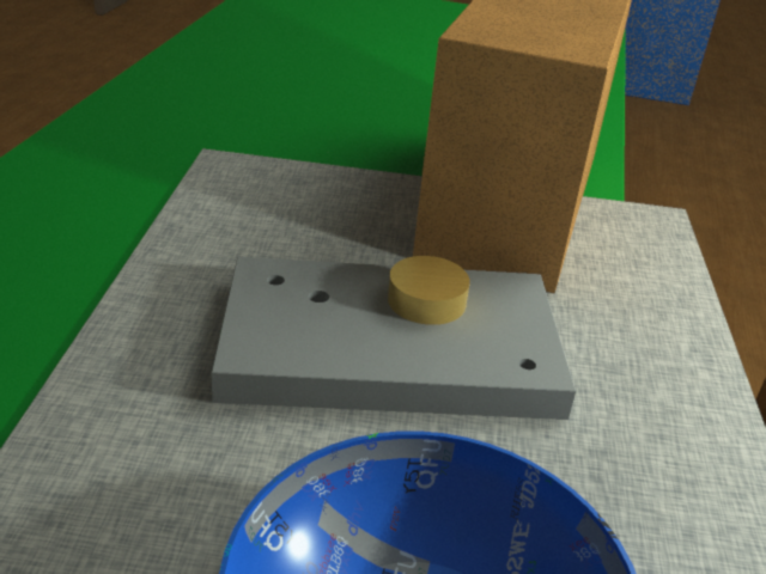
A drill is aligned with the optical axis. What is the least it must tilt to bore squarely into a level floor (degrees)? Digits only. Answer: 56
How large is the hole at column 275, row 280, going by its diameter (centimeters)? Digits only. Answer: 1.2
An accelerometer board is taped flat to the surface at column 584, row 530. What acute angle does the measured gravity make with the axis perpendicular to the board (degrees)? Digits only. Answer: 68
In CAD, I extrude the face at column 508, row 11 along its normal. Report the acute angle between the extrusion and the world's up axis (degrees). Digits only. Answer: 0
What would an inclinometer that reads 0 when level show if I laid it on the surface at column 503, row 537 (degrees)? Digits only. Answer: 42
